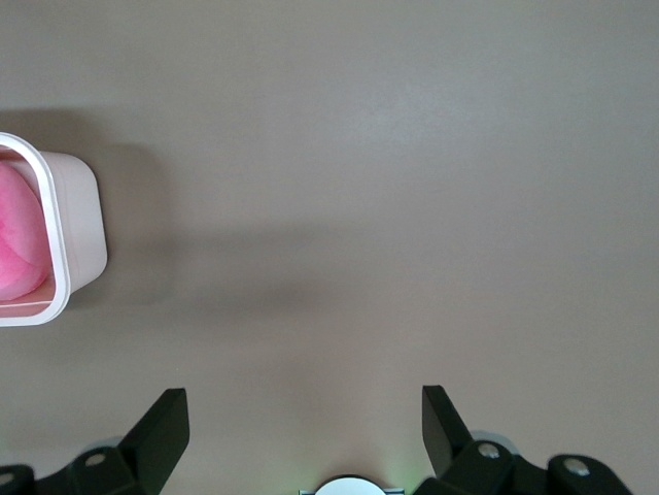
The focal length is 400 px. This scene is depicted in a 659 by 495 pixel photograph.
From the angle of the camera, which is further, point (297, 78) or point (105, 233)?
point (105, 233)

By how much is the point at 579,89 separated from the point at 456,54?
6.99 inches

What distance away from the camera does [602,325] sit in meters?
0.615

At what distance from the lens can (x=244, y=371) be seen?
0.654 metres

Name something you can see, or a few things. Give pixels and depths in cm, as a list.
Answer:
- toy (20, 241): 51.1 cm

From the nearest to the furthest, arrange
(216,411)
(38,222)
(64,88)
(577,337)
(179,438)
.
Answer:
(179,438) → (38,222) → (64,88) → (577,337) → (216,411)

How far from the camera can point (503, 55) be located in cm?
54.2

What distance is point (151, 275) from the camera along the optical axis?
626mm

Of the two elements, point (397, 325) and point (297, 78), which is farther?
point (397, 325)

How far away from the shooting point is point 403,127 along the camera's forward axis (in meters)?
0.567

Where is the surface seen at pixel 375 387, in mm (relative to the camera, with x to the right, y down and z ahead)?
(71, 226, 651)

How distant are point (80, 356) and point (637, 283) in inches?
35.23

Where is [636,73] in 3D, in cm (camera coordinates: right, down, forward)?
(41.7, -24.0, 54.0)

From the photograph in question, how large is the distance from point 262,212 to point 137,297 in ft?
0.809

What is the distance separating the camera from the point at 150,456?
0.119 metres

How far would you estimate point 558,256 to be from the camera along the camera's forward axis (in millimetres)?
596

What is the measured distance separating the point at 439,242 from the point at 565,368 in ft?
0.965

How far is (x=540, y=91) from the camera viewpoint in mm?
550
